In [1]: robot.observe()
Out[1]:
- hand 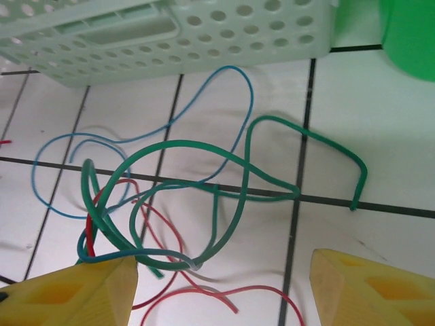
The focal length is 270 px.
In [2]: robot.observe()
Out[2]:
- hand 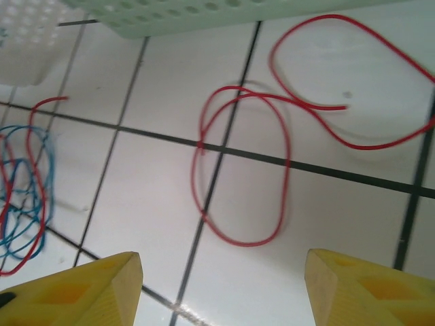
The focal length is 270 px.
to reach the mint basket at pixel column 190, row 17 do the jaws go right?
No
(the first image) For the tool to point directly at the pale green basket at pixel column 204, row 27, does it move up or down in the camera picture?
Up
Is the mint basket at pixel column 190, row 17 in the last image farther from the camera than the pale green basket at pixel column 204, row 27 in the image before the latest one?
Yes
